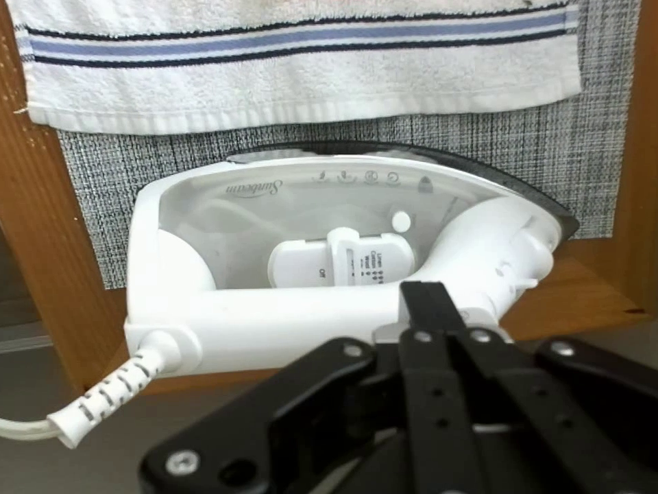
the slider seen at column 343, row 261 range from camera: 25.6 cm
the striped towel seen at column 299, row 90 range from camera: 27.8 cm
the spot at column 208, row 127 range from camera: 28.6 cm
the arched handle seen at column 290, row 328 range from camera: 19.9 cm
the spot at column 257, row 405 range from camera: 10.0 cm
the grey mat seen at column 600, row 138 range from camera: 29.0 cm
